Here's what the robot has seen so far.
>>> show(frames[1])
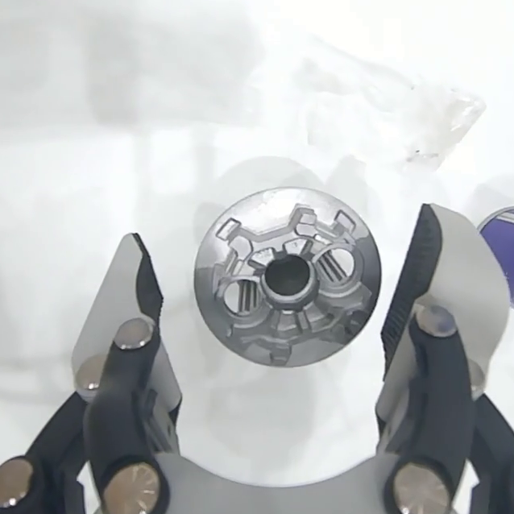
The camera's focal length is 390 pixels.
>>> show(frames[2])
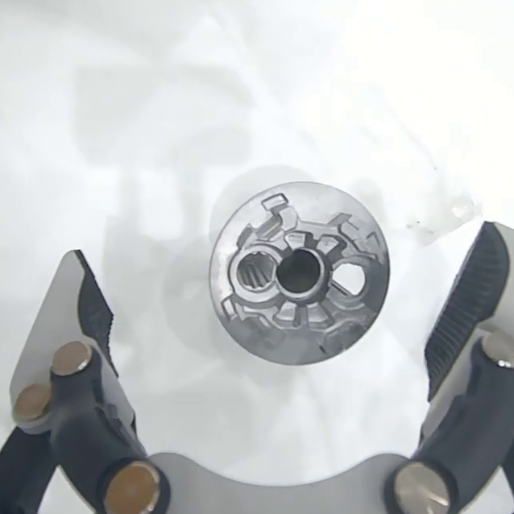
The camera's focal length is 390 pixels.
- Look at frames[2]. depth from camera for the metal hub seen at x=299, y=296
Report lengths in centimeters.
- The camera is 12.4cm from the metal hub seen at x=299, y=296.
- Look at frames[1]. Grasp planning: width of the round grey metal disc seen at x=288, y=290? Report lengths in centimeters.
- Best guess: 5.4cm.
